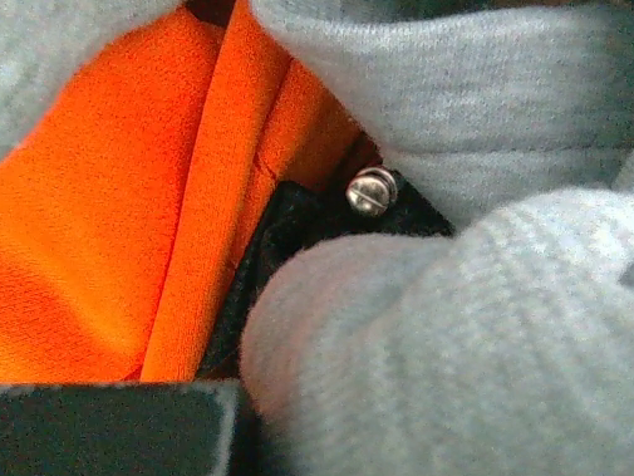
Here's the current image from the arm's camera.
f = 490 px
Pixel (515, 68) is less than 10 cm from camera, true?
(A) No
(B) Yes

B

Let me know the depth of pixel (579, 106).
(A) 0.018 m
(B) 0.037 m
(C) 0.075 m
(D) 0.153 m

C

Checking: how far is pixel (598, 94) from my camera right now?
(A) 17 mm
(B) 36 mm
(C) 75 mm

C

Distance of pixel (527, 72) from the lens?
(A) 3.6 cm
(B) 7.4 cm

B

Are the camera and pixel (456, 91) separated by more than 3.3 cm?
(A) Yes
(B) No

A

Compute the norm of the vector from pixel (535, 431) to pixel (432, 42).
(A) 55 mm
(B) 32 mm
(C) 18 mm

A

